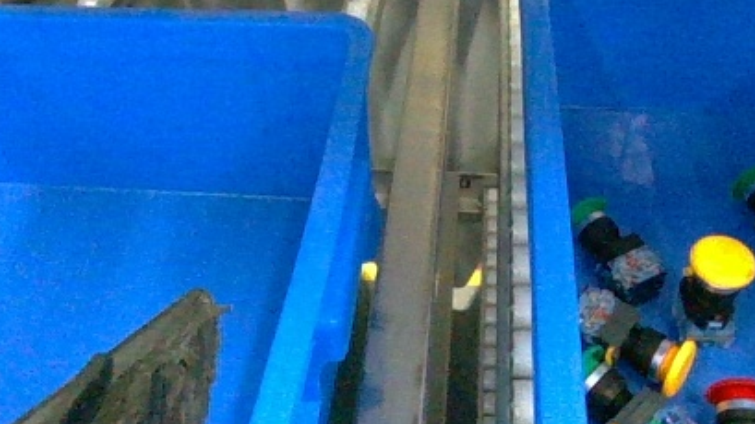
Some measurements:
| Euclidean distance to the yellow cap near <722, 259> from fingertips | 0.415 m |
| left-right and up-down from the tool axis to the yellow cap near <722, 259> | right by 0.170 m, down by 0.228 m |
